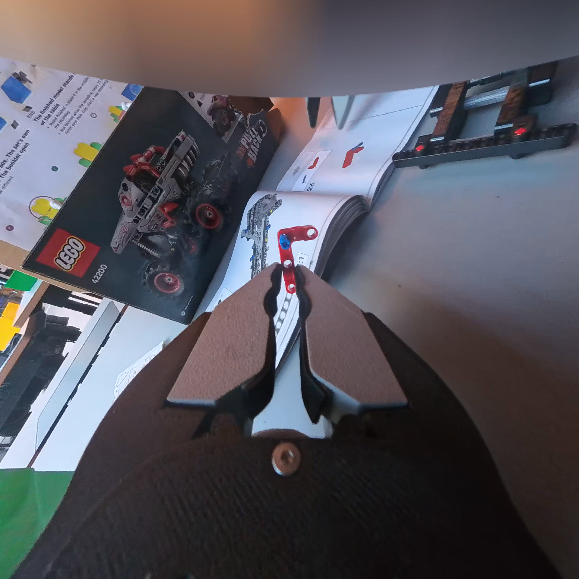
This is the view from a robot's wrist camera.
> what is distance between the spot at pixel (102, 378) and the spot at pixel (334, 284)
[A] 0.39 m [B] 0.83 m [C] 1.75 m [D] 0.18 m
[A]
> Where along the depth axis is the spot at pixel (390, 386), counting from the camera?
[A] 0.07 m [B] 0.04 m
[A]
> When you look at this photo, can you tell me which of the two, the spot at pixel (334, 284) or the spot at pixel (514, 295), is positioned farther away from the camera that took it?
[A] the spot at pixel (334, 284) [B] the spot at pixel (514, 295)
[A]
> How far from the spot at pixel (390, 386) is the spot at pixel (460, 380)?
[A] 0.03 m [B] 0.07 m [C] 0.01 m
[B]
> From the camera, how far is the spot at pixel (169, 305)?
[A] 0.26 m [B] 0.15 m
[A]
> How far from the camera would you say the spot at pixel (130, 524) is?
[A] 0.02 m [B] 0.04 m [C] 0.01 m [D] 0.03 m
[B]
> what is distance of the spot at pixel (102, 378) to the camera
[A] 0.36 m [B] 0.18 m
[A]
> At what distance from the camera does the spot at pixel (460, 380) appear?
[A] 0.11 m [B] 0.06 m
[A]
